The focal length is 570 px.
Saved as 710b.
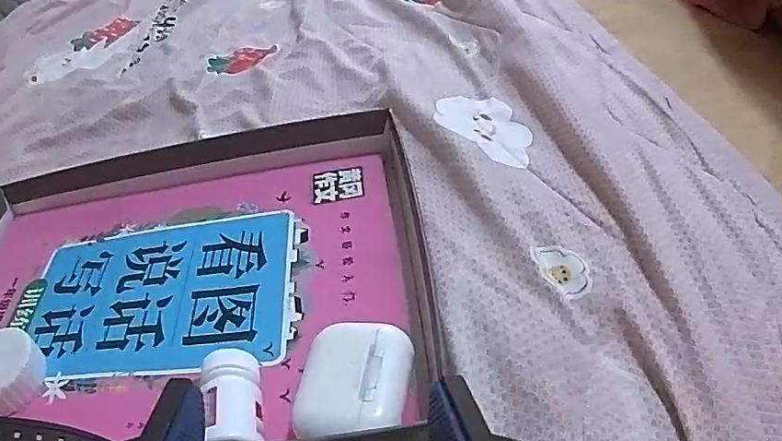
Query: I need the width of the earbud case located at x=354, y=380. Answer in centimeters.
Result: 4.4 cm.
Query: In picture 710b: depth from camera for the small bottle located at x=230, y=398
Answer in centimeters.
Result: 21.3 cm.
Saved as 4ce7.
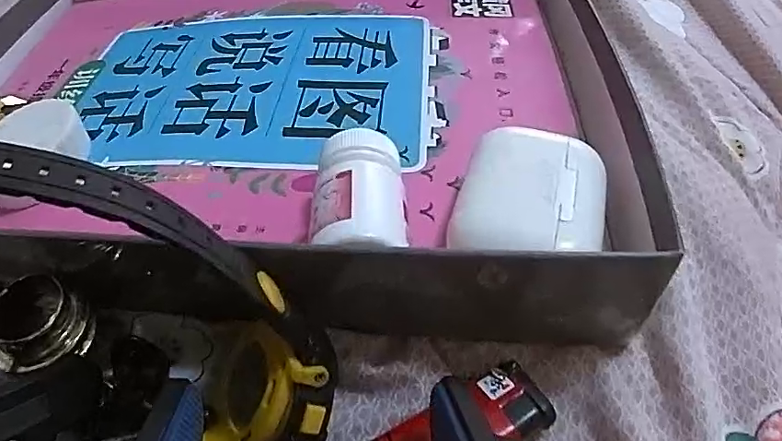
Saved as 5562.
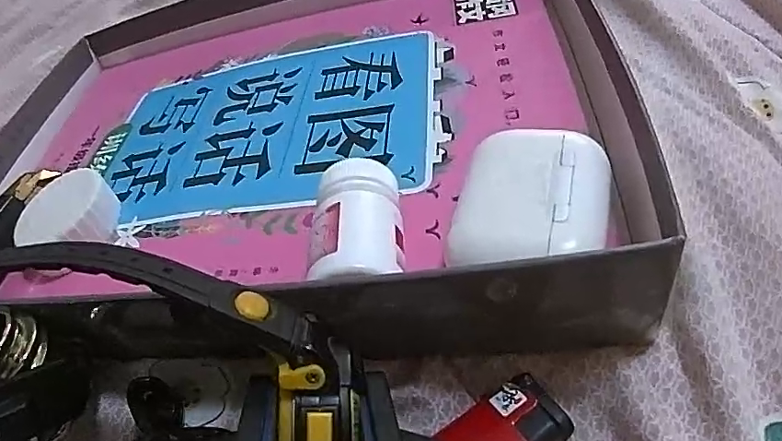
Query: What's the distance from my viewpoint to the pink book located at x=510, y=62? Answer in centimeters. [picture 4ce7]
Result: 22.9 cm.
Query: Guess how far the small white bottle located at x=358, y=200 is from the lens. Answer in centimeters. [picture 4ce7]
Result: 14.5 cm.
